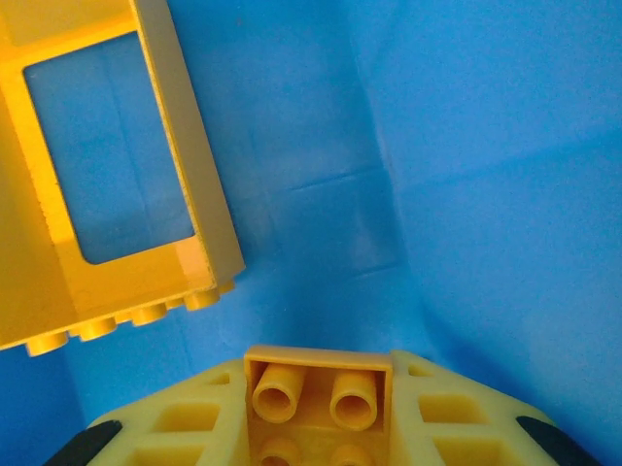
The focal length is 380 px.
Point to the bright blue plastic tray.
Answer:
(466, 146)

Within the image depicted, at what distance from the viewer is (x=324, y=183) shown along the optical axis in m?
0.128

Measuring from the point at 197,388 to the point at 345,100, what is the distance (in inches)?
3.80

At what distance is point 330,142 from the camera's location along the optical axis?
127mm

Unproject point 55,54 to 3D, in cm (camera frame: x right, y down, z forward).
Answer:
(-8.2, -5.7, 12.0)

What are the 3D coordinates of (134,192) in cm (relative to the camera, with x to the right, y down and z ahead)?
(-5.9, -1.4, 12.6)

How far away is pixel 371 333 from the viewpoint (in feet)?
0.427

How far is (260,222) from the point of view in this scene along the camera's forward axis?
12.9 cm

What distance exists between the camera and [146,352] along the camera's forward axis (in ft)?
0.430

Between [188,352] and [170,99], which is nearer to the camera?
[170,99]

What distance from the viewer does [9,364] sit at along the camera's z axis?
110 mm

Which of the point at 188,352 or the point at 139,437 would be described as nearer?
the point at 139,437

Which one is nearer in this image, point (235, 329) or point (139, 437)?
point (139, 437)

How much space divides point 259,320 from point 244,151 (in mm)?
58

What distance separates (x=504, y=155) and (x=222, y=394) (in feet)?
0.217

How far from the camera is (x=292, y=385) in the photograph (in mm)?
78

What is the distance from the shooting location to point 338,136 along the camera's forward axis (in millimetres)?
126

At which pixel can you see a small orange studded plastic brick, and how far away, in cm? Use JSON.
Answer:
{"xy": [318, 393], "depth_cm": 8.5}

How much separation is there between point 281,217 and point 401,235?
0.133ft
